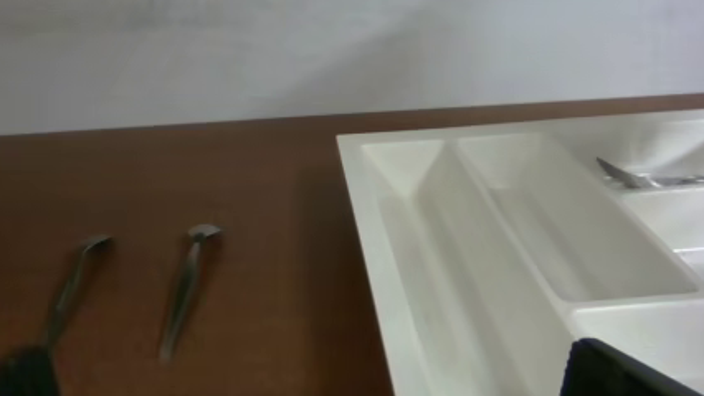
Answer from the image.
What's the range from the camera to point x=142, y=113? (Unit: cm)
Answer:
Around 60.1 cm.
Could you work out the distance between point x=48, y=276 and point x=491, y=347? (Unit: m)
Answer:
The distance is about 0.319 m.
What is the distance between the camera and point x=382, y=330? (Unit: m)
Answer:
Roughly 0.276 m.
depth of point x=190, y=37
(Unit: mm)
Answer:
It's roughly 562 mm from the lens.
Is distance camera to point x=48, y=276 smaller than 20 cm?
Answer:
No.
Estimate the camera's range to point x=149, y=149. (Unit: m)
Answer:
0.562 m or so.
